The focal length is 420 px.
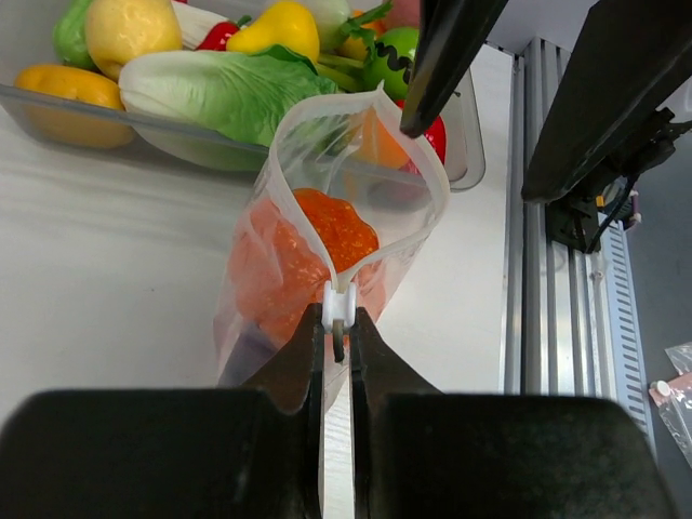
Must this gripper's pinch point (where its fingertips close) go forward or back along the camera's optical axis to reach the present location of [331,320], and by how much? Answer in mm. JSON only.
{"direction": "back", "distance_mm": 25}

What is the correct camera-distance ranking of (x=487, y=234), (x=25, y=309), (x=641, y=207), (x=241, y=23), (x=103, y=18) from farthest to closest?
(x=641, y=207) → (x=487, y=234) → (x=241, y=23) → (x=103, y=18) → (x=25, y=309)

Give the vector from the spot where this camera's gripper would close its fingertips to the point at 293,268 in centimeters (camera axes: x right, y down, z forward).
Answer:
(-2.1, -1.7, 3.2)

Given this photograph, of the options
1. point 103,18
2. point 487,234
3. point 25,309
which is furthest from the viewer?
point 487,234

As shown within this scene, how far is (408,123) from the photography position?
0.343 ft

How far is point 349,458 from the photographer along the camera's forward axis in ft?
1.056

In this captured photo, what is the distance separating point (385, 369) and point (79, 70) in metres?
0.375

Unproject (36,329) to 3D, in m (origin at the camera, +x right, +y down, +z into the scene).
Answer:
(-0.225, 0.047, 0.301)

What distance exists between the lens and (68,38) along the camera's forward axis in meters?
0.368

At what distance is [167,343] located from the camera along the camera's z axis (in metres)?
0.322

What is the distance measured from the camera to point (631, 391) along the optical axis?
0.423m

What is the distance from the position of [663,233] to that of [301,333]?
0.619 m

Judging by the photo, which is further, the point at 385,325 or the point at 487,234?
the point at 487,234

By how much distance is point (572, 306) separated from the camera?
452 millimetres

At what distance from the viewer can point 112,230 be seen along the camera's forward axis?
1.145 ft

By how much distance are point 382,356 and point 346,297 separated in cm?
3.2

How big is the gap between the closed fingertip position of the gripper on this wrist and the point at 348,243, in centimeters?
6.0

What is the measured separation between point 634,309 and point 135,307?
0.514 meters

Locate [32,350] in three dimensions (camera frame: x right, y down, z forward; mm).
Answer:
(-222, 62, 294)

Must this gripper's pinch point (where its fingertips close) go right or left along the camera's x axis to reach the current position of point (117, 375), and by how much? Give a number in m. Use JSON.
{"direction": "left", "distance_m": 0.165}

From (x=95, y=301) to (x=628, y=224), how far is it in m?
0.607

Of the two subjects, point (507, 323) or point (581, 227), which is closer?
point (507, 323)

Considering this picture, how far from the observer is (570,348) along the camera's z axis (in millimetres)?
427

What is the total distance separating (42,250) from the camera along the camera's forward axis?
0.326 meters

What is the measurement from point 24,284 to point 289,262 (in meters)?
0.253

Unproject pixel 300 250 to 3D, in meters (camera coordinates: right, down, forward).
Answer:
(-0.020, -0.006, 0.178)
